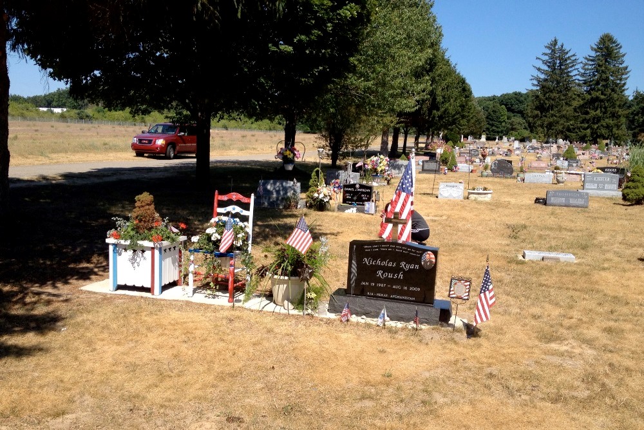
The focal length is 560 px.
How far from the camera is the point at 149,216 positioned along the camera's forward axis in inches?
343

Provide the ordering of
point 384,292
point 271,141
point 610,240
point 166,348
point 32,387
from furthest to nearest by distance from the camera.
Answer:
point 271,141
point 610,240
point 384,292
point 166,348
point 32,387

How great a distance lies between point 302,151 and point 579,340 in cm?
4379

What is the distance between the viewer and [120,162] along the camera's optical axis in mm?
29375

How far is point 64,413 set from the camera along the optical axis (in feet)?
17.0

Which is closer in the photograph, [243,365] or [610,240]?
[243,365]

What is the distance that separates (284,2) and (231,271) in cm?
776

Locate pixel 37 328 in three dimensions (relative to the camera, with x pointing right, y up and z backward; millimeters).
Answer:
(-3629, -1447, -7203)

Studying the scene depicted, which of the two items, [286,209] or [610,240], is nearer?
[610,240]

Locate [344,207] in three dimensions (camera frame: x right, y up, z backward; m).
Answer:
(0.77, 0.24, -18.98)

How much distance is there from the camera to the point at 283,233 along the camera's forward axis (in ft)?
46.0

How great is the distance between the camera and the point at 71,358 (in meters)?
6.38

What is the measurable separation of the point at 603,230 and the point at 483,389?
12.9 metres

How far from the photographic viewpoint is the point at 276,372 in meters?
6.28

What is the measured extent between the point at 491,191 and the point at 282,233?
40.4 feet

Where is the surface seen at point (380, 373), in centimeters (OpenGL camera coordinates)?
(66, -179, -639)

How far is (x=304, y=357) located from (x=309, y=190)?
40.2 ft

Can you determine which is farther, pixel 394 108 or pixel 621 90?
pixel 621 90

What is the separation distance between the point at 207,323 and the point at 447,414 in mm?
3567

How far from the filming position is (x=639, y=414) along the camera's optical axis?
565 centimetres

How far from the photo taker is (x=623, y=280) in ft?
36.9

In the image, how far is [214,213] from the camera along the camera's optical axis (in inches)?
374

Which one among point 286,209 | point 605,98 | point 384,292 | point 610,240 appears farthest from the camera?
point 605,98
